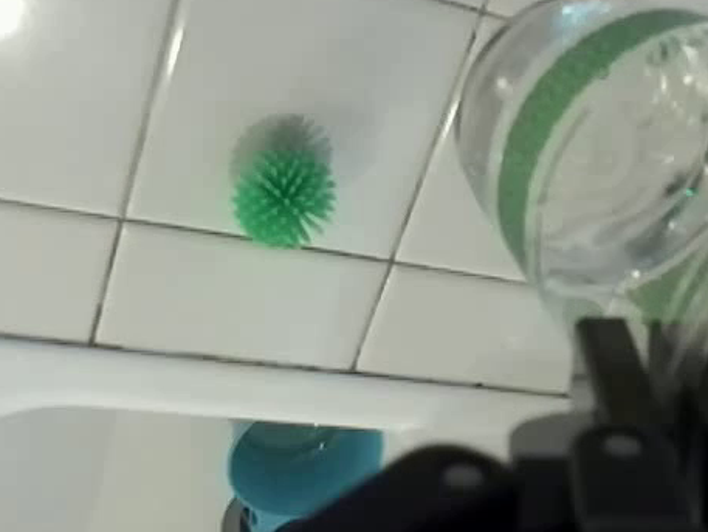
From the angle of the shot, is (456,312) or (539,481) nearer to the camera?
(539,481)

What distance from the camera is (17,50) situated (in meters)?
0.40

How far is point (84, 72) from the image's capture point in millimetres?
404

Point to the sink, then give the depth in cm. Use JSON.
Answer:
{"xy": [65, 363], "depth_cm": 46.2}

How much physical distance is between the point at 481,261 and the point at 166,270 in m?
0.13

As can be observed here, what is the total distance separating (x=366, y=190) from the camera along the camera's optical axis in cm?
45.5

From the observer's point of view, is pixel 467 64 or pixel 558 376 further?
pixel 558 376

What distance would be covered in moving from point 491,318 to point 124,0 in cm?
21.1

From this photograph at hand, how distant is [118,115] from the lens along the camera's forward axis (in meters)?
0.41

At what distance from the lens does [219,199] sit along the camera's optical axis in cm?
44.2

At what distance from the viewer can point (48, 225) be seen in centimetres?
43.1

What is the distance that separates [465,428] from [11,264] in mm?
219

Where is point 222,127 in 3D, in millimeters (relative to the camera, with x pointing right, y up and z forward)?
(-48, 51, 426)

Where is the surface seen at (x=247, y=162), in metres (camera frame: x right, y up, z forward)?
(-0.040, 0.040, 0.436)

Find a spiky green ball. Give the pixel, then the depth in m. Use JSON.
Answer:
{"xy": [285, 197], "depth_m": 0.416}

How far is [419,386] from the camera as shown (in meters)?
0.51

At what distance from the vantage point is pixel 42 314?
449mm

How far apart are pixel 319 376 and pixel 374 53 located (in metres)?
0.15

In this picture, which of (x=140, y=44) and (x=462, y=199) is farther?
(x=462, y=199)
